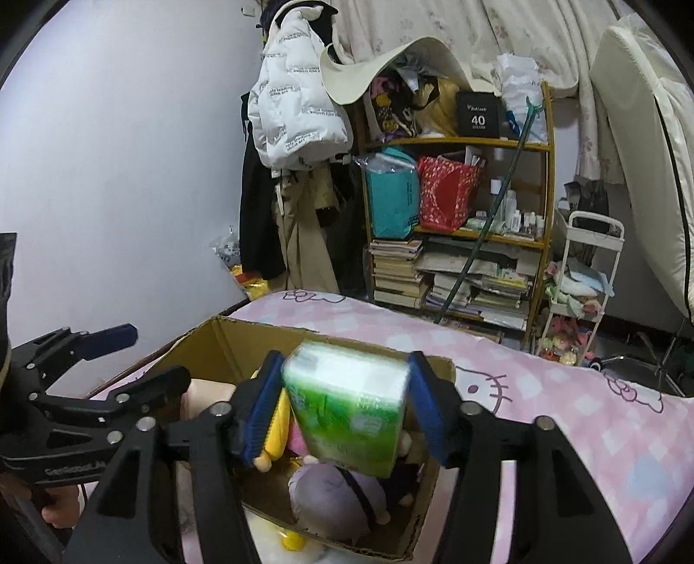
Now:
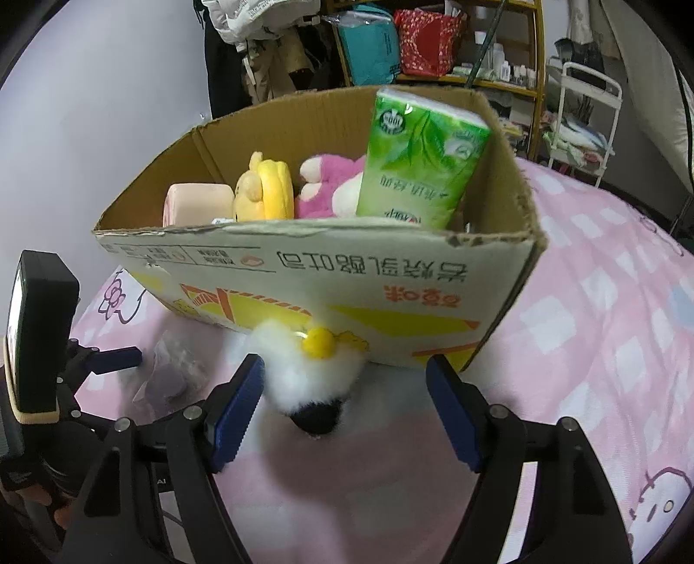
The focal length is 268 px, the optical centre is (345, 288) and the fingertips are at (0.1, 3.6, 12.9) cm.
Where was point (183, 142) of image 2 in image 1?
[204, 328]
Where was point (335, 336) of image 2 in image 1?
[307, 541]
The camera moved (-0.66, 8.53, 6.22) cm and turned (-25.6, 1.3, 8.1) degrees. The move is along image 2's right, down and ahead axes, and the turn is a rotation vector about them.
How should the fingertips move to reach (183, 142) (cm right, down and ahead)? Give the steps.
Same point in image 1: (204, 328)
Lens distortion: too large to triangulate
Depth by eye ≈ 18.5 cm
Right of the camera ≈ -14.8 cm
Down from the camera ≈ -13.3 cm
Offset = (right, down, depth) - fingertips = (-14.8, -13.3, 18.5) - (0.1, 3.6, 12.9) = (-14.9, -16.9, 5.6) cm
Between the fingers? no
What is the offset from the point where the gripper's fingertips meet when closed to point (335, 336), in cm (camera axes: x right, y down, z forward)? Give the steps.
Same point in image 1: (307, 541)
Lens distortion: too large to triangulate
Depth by eye ≈ 12.3 cm
Right of the camera = (x - centre x) · depth / focal length = (335 - 345) · 12.3 / 268 = -0.5 cm
Down from the camera = (y - centre y) · depth / focal length = (336 - 288) · 12.3 / 268 = 2.2 cm
Offset = (right, down, depth) - fingertips = (-0.5, 2.2, 12.3) - (0.1, 3.6, 12.9) = (-0.6, -1.4, -0.6) cm
Between the fingers? maybe
